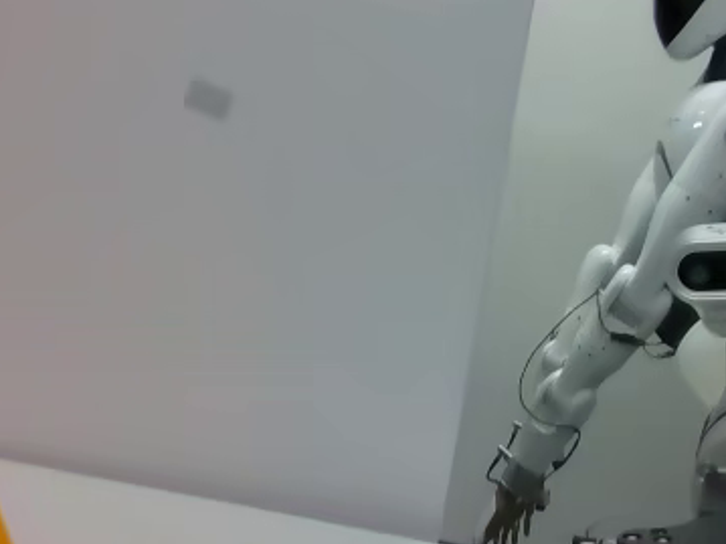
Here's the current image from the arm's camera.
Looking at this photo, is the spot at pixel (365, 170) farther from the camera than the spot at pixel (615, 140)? Nope
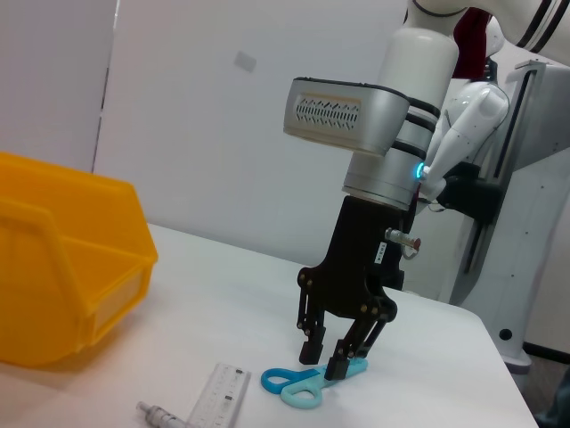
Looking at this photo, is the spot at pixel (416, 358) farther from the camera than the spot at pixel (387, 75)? Yep
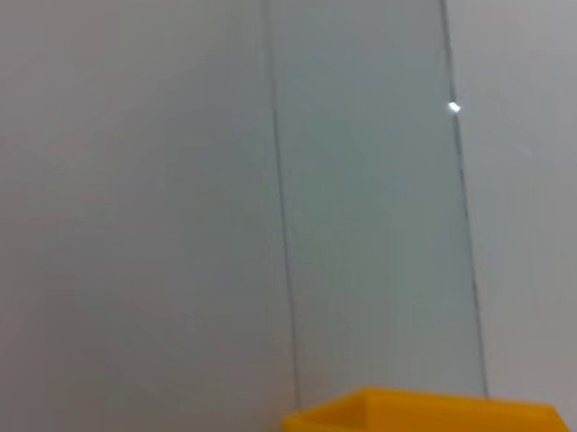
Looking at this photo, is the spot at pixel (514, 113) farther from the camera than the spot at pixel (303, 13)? Yep
